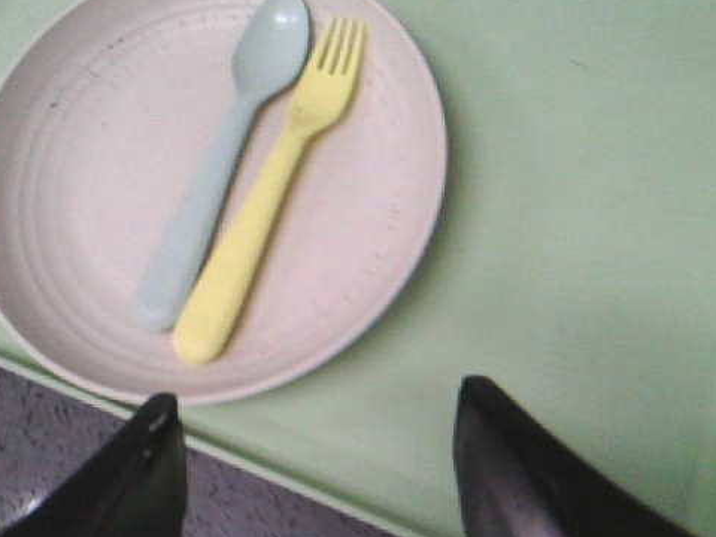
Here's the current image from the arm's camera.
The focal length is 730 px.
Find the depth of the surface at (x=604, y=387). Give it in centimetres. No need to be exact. 28 cm
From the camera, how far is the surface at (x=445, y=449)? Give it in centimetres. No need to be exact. 27 cm
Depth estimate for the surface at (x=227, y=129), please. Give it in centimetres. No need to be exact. 31 cm
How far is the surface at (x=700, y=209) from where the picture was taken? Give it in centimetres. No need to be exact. 30 cm
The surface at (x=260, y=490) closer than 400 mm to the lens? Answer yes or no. Yes
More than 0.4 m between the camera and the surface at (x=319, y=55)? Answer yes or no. No
